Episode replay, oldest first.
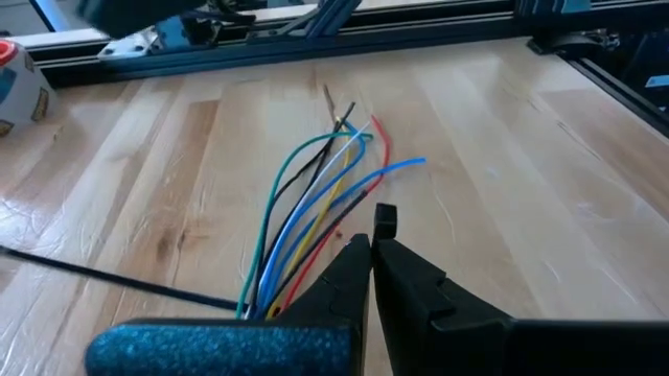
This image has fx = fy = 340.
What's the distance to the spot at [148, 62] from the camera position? about 0.340 m
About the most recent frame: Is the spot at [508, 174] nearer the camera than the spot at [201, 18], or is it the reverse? the spot at [508, 174]
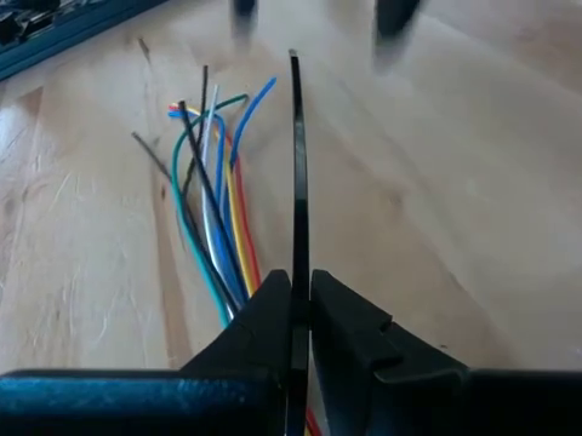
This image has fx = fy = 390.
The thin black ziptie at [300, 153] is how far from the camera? about 0.186 m
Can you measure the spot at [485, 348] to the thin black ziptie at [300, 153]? about 0.111 m
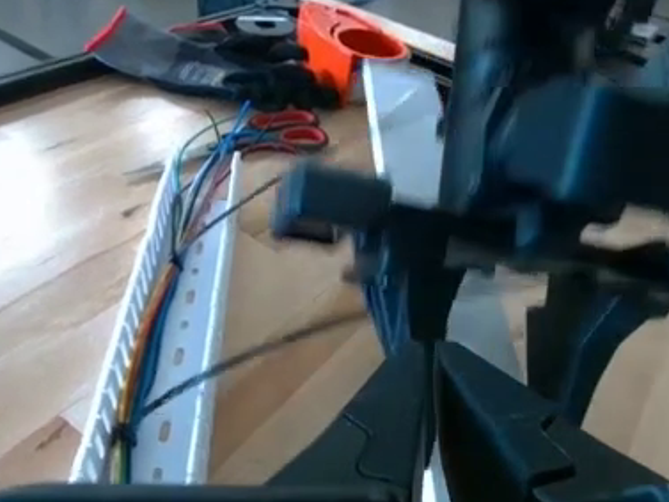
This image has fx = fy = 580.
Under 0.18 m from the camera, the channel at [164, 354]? no
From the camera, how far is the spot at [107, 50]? about 0.608 m
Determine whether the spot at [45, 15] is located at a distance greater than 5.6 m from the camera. no
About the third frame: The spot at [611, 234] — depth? about 0.501 m
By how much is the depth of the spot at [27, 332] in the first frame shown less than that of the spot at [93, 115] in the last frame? 0.397 m
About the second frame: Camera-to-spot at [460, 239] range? about 0.138 m
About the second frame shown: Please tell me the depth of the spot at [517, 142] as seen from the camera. about 0.158 m
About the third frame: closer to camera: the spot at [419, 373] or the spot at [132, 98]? the spot at [419, 373]
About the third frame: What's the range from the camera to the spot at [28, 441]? about 0.303 m
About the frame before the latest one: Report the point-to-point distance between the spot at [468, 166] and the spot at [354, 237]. about 0.053 m
